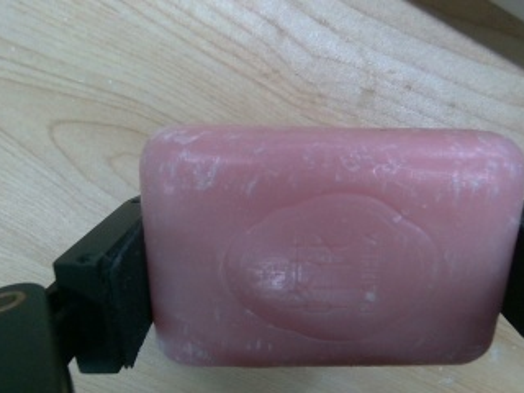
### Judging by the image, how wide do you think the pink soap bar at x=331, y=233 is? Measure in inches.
around 1.9in

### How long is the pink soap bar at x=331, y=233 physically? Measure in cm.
around 7.5cm

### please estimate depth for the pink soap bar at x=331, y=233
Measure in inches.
around 2.7in

